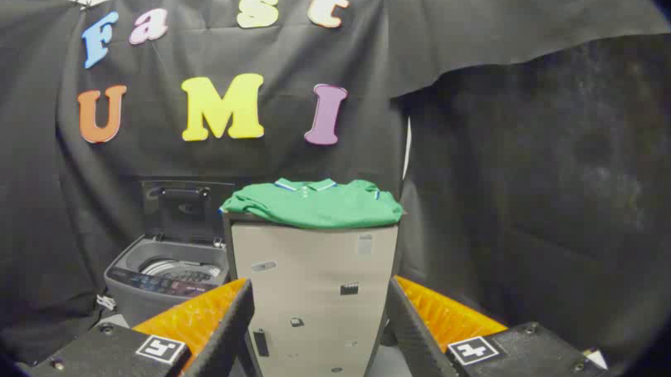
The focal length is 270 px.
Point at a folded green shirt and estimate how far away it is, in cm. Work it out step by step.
Location: (322, 202)
Opposite edges: (224, 202), (400, 205)
Size in pixels = sqrt((400 - 224)^2 + (205 - 202)^2) = 176 px
Physical size: about 39.3 cm
Distance from the camera = focal length * physical size / size in pixels = 270 * 39.3 / 176 = 60.3 cm
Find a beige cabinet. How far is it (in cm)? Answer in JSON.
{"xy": [316, 308], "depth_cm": 56.4}
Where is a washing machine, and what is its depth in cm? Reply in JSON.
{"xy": [165, 281], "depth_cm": 54.2}
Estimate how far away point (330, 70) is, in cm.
110.8
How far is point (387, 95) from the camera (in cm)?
111.4
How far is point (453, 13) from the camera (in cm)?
63.9
